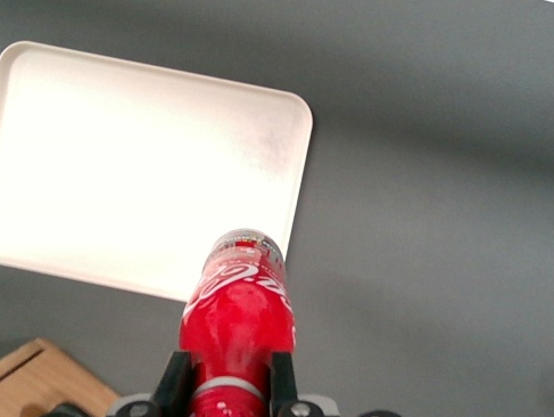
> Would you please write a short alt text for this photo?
A gripper holds a red Coca-Cola bottle near a white tray on a grey surface.
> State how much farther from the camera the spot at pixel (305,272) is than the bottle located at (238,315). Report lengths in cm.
About 37.7 centimeters.
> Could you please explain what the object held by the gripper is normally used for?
It is normally used for holding a soft drink.
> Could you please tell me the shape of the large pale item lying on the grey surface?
Rectangular with rounded corners
